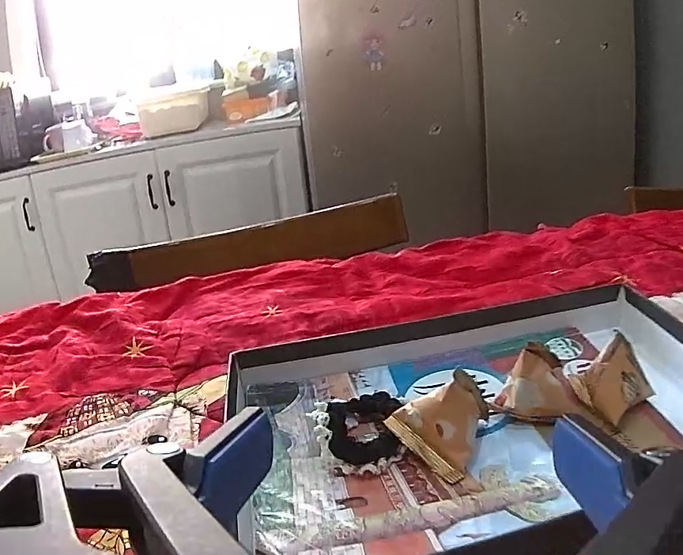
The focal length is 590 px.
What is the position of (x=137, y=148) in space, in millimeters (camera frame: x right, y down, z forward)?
(-639, -394, 1717)

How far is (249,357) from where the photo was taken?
0.42 meters

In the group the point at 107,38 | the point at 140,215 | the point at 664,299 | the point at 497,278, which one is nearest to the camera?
the point at 664,299

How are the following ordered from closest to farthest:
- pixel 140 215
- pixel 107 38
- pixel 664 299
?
pixel 664 299
pixel 140 215
pixel 107 38

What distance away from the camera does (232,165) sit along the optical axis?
1.76 m

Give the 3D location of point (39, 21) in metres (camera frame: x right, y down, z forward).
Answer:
(-1.219, -0.984, 1.939)

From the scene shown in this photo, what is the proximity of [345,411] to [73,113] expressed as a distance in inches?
76.38

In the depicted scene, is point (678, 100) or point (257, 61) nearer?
point (678, 100)

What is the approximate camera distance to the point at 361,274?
0.61m

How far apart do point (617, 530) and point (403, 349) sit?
1.190ft

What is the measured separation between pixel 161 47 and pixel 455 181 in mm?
1275

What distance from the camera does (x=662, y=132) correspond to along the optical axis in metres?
1.42

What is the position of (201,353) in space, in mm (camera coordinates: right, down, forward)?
(-121, 65, 494)

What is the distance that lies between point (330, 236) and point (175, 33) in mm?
1581

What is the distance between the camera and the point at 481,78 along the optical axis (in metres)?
1.39

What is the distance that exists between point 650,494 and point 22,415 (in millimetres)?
476

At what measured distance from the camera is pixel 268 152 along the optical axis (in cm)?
176.2

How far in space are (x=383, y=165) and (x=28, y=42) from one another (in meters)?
1.54

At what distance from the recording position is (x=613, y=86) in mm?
1421

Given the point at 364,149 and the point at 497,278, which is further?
the point at 364,149

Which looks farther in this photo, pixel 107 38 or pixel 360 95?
pixel 107 38

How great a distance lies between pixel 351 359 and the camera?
1.404 ft

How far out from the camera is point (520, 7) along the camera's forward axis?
1.33 meters
